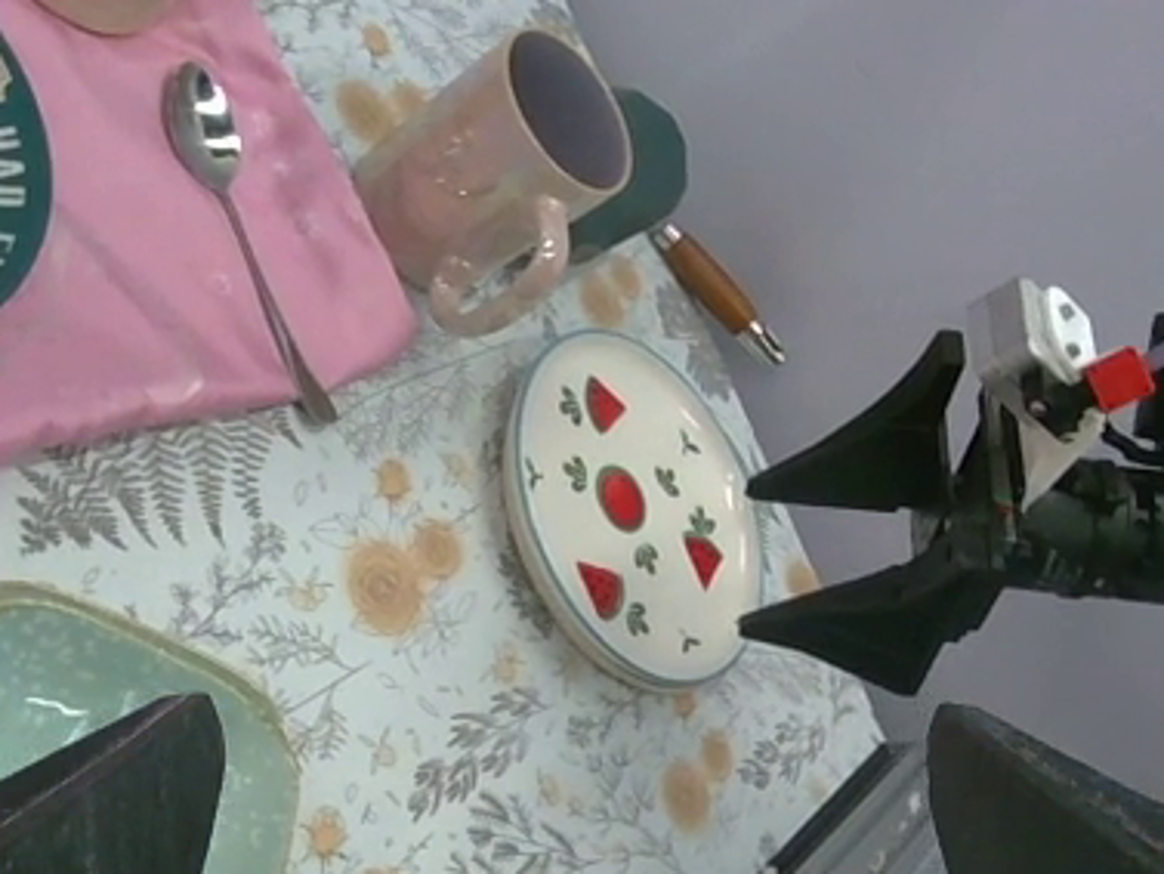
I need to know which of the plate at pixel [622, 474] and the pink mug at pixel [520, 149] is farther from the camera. The plate
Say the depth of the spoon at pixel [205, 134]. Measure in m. ~0.529 m
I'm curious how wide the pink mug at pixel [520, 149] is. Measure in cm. ~9.8 cm
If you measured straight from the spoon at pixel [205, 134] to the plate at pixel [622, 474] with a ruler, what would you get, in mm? ~279 mm
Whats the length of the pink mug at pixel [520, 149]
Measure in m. ~0.137 m
